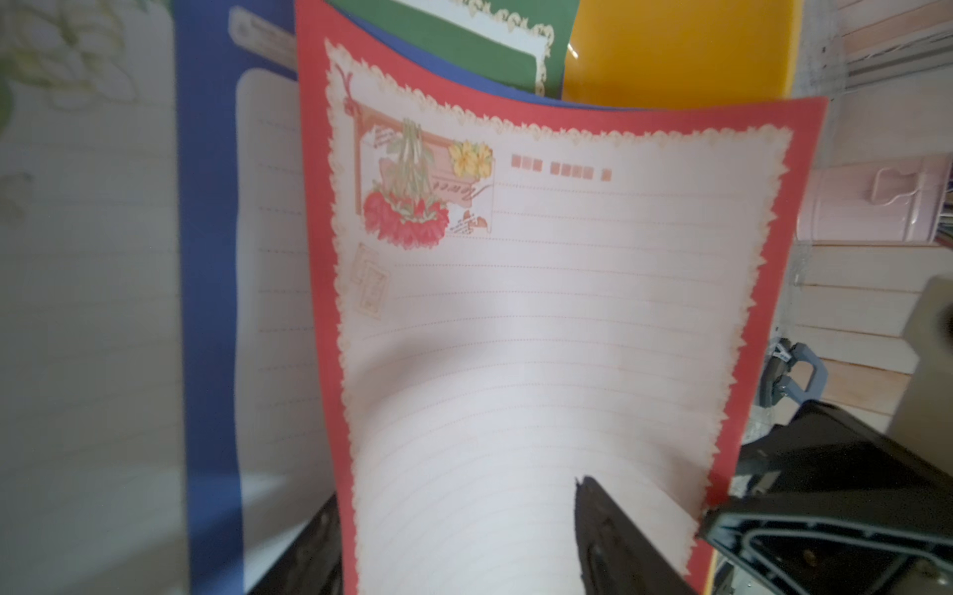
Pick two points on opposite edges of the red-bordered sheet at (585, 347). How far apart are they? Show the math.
True size: about 14.2 cm
Endpoints: (312, 293), (756, 381)
Apparent size = sqrt((756 - 312)^2 + (381 - 293)^2) = 453 px
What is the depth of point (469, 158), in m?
0.106
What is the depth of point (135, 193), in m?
0.064
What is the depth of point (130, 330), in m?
0.067
